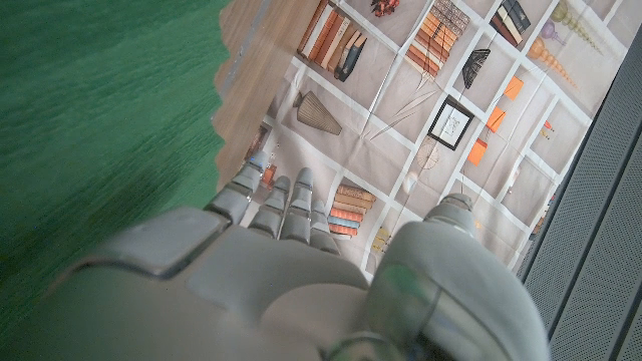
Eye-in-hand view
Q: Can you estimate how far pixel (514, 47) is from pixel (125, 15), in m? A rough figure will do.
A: Roughly 0.85 m.
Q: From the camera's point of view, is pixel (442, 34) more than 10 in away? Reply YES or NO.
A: YES.
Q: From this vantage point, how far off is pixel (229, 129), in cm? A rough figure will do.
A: The camera is 35 cm from pixel (229, 129).
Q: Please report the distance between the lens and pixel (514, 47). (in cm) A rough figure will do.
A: Roughly 61 cm.
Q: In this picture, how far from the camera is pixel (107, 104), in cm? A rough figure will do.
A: Depth: 12 cm.
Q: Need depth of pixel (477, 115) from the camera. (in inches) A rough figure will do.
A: Estimated at 24 in.
